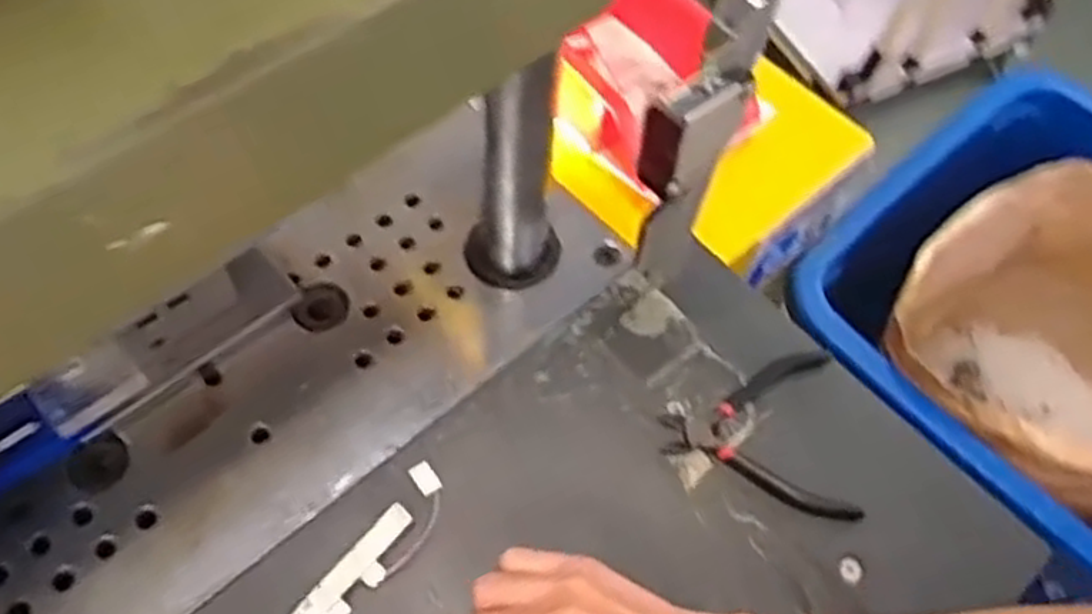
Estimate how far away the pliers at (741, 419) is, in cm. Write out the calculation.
Edge pixels: (658, 419), (864, 516)
Actual span across the view ≈ 13.6 cm
Span in the image = sqrt((864 - 658)^2 + (516 - 419)^2) = 228 px
Focal length ≈ 940 px
Distance = focal length * actual span / span in the image = 940 * 13.6 / 228 = 56.1 cm
